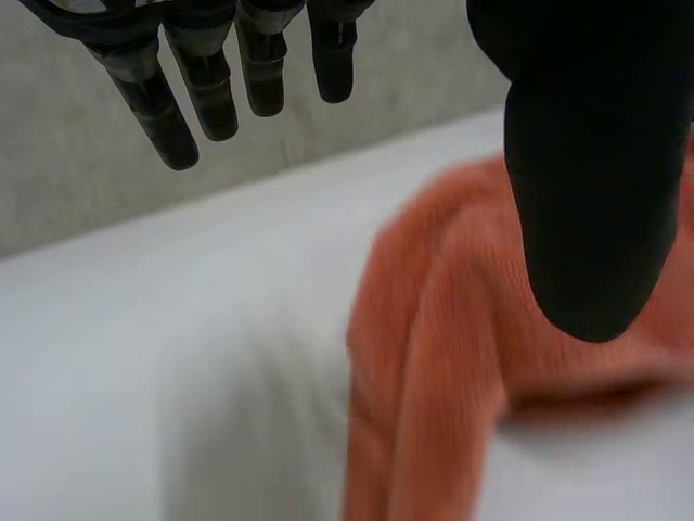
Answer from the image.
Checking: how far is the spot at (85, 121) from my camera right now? Roughly 59.1 cm.
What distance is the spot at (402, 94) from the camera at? Roughly 78.5 cm.
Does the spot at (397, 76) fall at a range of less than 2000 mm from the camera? Yes.
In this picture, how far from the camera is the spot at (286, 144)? Roughly 72.3 cm.
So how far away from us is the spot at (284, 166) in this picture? Roughly 73.6 cm.
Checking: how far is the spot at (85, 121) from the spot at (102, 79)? Roughly 6.2 cm.
